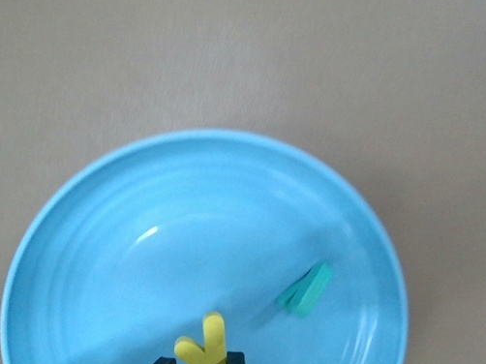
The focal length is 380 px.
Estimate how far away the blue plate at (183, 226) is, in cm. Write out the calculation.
True span: about 18.7 cm
Opposite edges: (11, 264), (404, 285)
Span in pixels = sqrt((404 - 11)^2 + (285 - 264)^2) = 394 px
Depth = focal length * true span / span in pixels = 380 * 18.7 / 394 = 18.0 cm
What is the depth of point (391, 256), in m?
0.180
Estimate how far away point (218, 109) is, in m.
0.194
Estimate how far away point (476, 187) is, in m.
0.207
